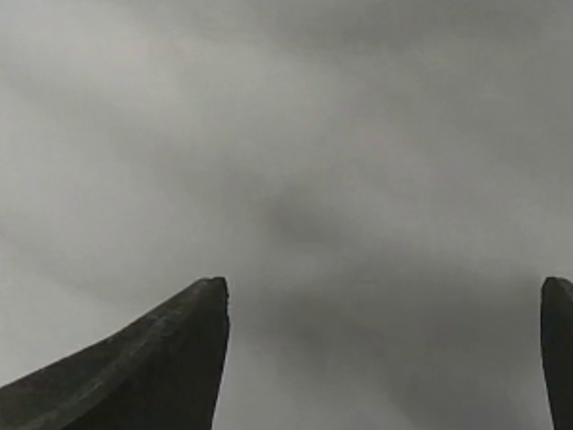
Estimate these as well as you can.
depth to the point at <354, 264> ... 16 centimeters
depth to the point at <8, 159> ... 19 centimeters
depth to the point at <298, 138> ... 16 centimeters
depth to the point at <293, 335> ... 17 centimeters
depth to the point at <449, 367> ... 16 centimeters
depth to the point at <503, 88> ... 14 centimeters
